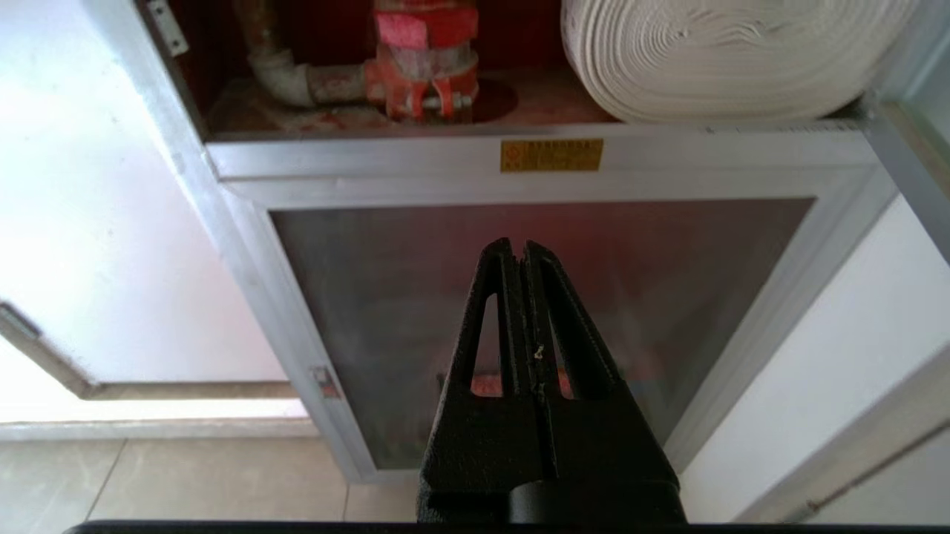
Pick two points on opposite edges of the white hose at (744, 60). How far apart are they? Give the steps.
Actual span ~ 26.9 cm
Edges: (570, 60), (880, 60)
Apparent span = 880 - 570 = 310 px
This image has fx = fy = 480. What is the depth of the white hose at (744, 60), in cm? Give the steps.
Depth = focal length * actual span / apparent span = 480 * 26.9 / 310 = 41.7 cm
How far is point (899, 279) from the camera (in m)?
0.481
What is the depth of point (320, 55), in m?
0.506
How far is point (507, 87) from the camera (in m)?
0.511
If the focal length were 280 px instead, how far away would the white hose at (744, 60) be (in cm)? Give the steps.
Depth = focal length * actual span / apparent span = 280 * 26.9 / 310 = 24.3 cm
